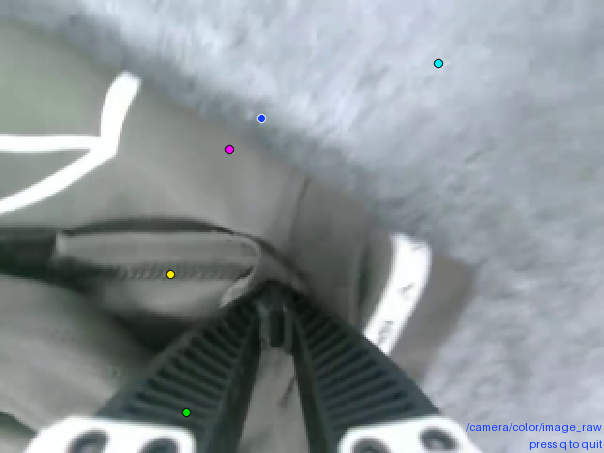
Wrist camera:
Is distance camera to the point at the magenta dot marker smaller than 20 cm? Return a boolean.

true

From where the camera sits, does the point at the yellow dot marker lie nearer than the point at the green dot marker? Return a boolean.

false

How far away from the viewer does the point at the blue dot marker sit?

~12.0 cm

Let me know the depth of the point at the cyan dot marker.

~11.6 cm

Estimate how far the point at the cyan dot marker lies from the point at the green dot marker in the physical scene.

~10.5 cm

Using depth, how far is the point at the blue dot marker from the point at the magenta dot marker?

~1.4 cm

